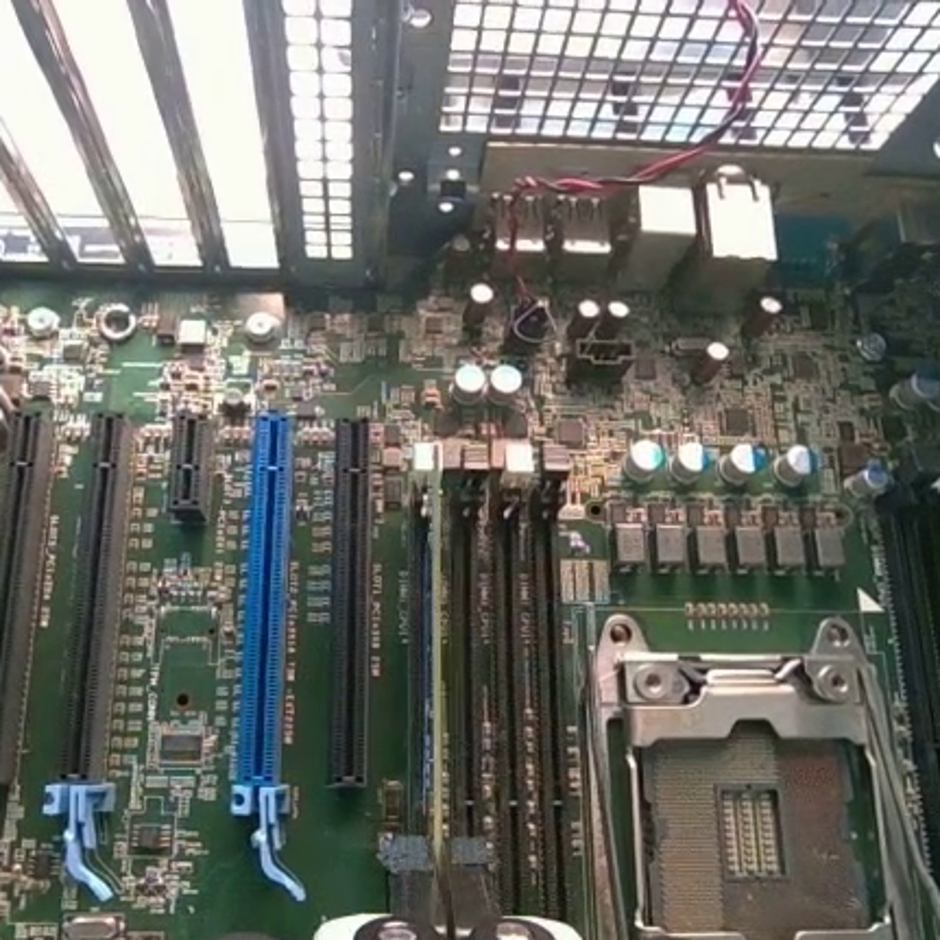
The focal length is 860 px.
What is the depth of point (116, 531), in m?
0.215
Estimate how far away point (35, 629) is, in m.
0.210
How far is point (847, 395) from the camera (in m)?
0.239
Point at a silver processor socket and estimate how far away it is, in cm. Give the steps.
Location: (751, 818)
Edge pixels: (589, 817), (910, 820)
Size in the image = sqrt((910 - 589)**2 + (820 - 817)**2) = 321 px
Real size ~ 7.8 cm
Distance from the camera = focal length * real size / size in the image = 860 * 7.8 / 321 = 20.9 cm
